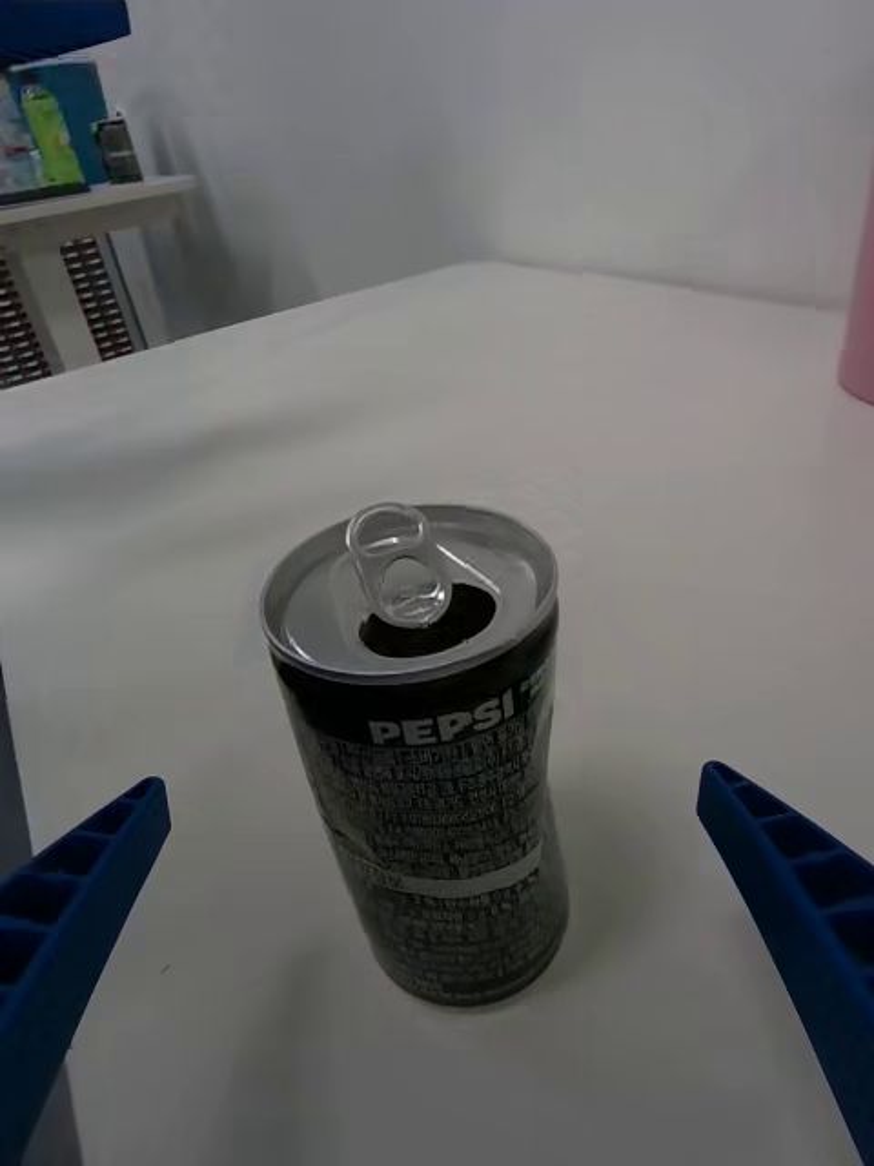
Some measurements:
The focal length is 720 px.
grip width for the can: 45 millimeters
